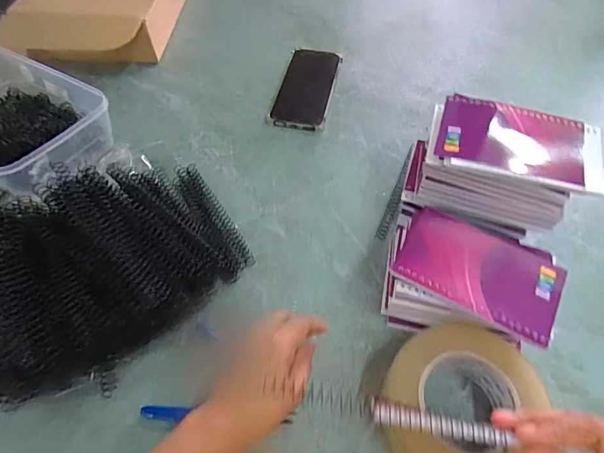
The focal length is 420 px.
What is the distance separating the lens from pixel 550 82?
630 millimetres

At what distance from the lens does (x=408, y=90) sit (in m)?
0.63

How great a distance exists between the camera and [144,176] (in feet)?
1.64

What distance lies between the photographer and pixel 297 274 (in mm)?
457

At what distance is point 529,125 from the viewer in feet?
1.25

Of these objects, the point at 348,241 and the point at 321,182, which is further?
the point at 321,182

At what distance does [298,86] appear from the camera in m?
0.61

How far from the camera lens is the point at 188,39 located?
0.73 meters

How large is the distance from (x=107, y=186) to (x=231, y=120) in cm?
22.7

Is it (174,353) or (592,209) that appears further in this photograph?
(592,209)

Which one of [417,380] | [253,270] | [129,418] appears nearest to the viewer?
[417,380]

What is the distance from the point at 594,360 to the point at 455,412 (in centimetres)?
15.3

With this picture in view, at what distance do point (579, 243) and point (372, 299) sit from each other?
0.25 m

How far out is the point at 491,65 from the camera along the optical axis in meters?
0.67

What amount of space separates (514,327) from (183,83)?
58.1 centimetres

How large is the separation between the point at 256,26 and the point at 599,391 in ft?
2.37

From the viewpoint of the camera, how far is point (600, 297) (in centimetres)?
43.3

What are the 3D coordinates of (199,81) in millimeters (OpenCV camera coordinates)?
(-162, -231, 664)

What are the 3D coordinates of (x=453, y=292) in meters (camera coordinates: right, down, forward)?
(0.126, 0.055, 0.340)

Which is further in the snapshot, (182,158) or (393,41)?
(393,41)

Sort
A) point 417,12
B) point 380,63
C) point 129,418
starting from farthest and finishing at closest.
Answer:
point 417,12 > point 380,63 > point 129,418

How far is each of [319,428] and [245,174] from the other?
0.31 metres

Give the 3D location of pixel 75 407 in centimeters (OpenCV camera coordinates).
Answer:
(-20.2, 16.1, 38.6)
